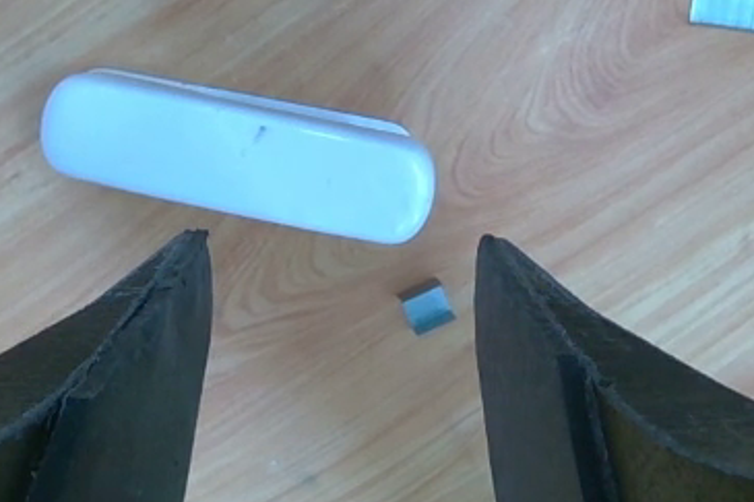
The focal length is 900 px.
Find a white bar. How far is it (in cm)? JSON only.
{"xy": [317, 170], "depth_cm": 22.9}
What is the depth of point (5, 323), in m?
0.275
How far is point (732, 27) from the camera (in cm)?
29.3
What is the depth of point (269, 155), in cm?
22.9
